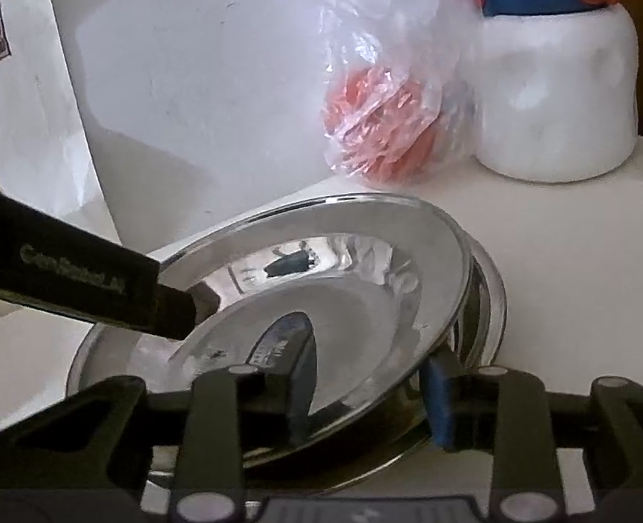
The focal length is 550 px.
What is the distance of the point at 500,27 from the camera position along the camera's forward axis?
0.845 feet

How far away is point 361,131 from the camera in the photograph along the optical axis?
310 millimetres

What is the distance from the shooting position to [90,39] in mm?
279

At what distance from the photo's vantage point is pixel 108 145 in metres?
0.31

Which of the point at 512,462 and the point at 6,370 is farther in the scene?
the point at 6,370

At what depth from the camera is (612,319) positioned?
20.3cm

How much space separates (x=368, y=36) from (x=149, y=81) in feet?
0.43

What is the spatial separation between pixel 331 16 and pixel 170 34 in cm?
9.7

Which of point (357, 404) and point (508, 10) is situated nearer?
point (357, 404)

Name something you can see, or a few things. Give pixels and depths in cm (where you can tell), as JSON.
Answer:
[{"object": "clear plastic bag", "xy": [392, 56]}, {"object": "white bottle", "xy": [555, 93], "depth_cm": 26.4}]

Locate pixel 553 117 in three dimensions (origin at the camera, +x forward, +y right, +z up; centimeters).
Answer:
(27.3, 12.6, 7.7)

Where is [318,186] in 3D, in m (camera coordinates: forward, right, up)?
(0.368, -0.002, 0.051)

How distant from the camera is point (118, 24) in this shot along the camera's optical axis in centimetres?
28.2

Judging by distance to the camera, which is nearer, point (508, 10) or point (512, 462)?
point (512, 462)

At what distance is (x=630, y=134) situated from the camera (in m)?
0.28

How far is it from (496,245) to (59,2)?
0.903 feet

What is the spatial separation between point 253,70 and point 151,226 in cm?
11.8

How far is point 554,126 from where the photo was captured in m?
0.28
